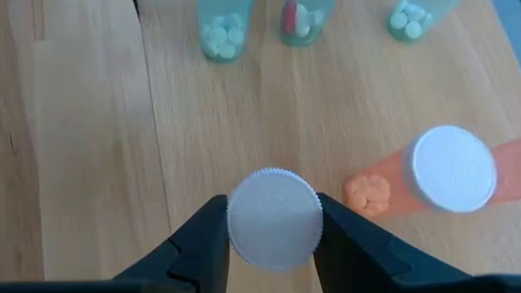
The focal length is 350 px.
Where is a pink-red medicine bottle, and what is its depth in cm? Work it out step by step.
Position in the image: (275, 219)
Edges: (274, 168), (274, 271)
Apparent size = 271 − 168 = 103 px
Real size ≈ 2.7 cm
Depth = focal length × real size ÷ apparent size = 350 × 2.7 ÷ 103 = 9.2 cm
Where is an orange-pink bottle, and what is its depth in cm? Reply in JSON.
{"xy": [447, 174], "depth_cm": 10.1}
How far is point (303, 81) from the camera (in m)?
0.173
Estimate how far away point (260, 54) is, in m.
0.175
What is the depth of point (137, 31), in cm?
33.7
